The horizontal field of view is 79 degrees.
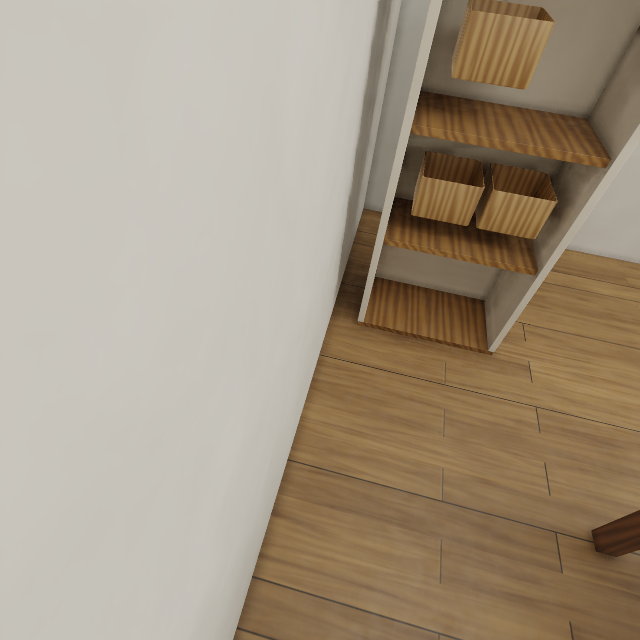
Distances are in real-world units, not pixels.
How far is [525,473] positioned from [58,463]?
1.695 meters

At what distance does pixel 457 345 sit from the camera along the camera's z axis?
1.905m

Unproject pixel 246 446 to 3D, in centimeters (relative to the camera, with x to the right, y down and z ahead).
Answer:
(-13.4, 23.0, 70.1)

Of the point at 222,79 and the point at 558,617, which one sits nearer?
the point at 222,79

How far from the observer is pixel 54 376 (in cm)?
20.0

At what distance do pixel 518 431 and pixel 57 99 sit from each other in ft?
6.046

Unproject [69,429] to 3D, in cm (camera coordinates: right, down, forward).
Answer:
(-14.4, 6.3, 22.1)

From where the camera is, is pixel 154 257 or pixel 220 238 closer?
pixel 154 257

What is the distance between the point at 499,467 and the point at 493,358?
1.823 feet

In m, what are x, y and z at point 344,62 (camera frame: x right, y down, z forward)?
(0.050, -0.525, 0.787)

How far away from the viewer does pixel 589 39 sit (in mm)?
1255

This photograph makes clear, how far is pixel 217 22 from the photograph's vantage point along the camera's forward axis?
0.910 ft

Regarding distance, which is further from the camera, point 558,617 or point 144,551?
point 558,617

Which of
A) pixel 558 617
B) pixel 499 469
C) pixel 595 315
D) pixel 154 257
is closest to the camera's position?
pixel 154 257

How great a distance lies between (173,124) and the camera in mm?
253

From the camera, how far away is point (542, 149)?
1211 mm

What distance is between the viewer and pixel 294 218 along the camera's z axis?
0.663 meters

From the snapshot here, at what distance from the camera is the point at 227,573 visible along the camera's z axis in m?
0.801

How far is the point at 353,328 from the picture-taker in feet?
6.392

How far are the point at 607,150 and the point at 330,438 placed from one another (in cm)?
137.5

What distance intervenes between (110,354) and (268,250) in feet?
1.092

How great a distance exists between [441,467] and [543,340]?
0.961 m

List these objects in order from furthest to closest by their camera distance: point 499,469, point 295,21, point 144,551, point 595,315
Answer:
point 595,315
point 499,469
point 295,21
point 144,551
